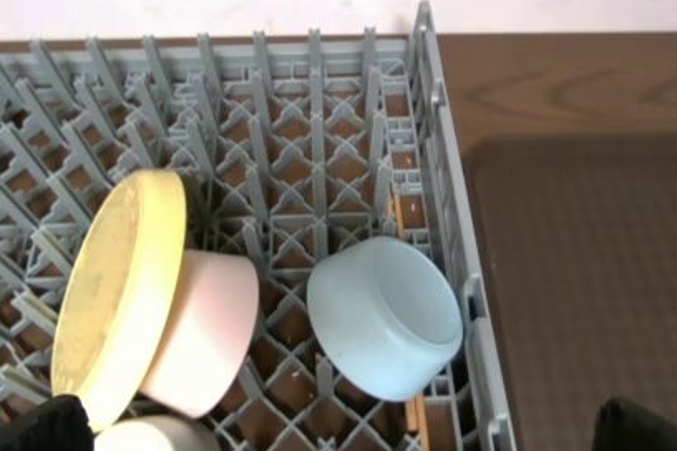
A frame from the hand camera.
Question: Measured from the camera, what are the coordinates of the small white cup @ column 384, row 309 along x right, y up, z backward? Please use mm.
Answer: (32, -45, -339)

